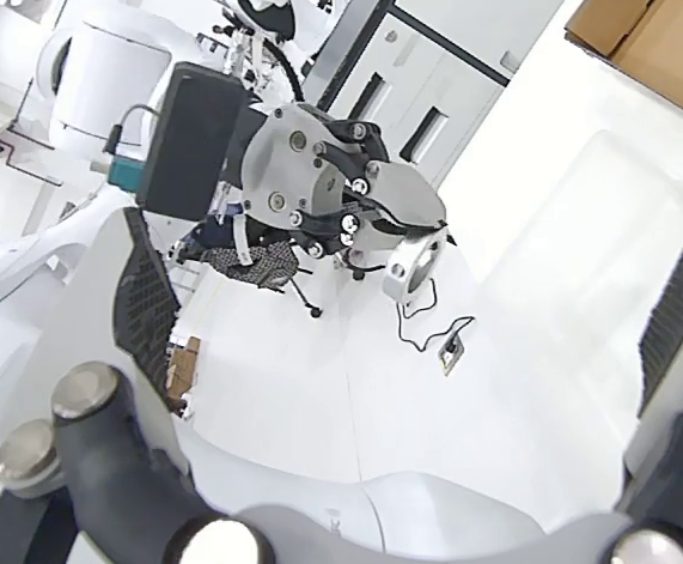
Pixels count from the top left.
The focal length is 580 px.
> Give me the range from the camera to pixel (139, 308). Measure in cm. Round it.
11 cm.
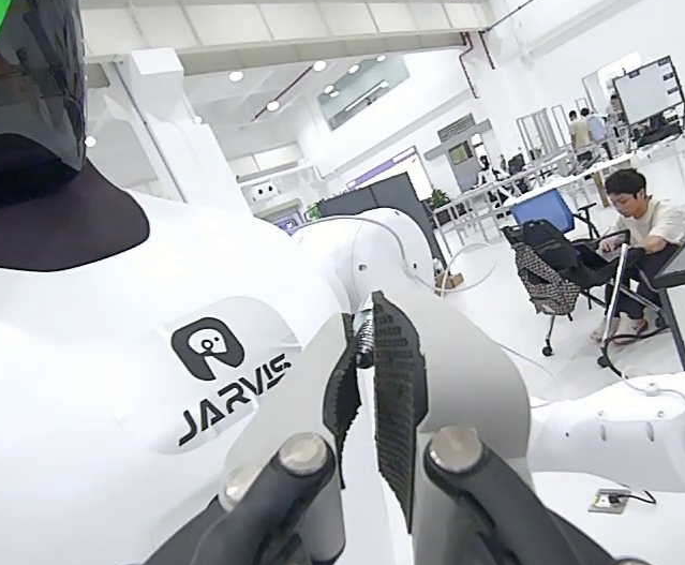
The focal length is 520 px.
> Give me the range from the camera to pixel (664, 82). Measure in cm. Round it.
358 cm.
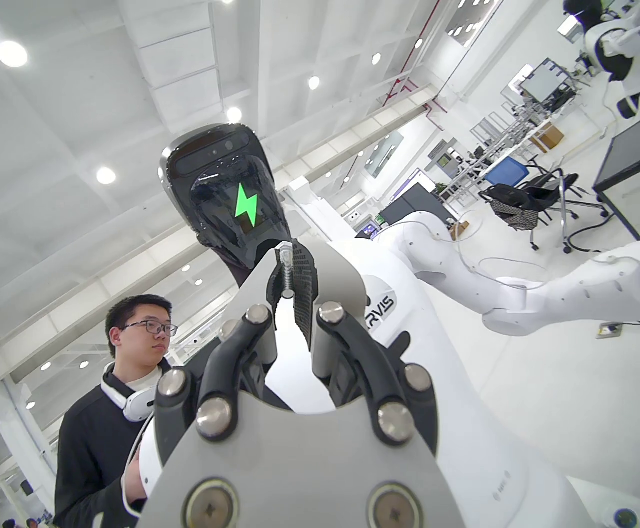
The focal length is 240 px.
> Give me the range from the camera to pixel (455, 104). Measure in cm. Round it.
506 cm.
